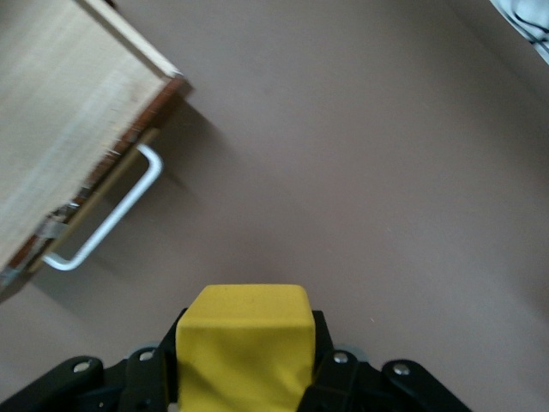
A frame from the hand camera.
[request] The spot at (185, 32) is how far from the camera in inches?
[reply] 18.1 inches
[request] Find the distance between the yellow block seen at (244, 343) and the camera. I need it in inches.
[reply] 4.5 inches
[request] Please report the distance between the lens and the spot at (38, 182). I need it in inches.
[reply] 14.5 inches
[request] Quick one: how much further out is the spot at (18, 305) than the spot at (63, 97) in inches?
[reply] 5.8 inches
[request] Find the distance between the spot at (53, 126) and the camera. I need it in inches.
[reply] 14.2 inches
[request] the depth at the spot at (334, 241) in inches?
[reply] 19.7 inches
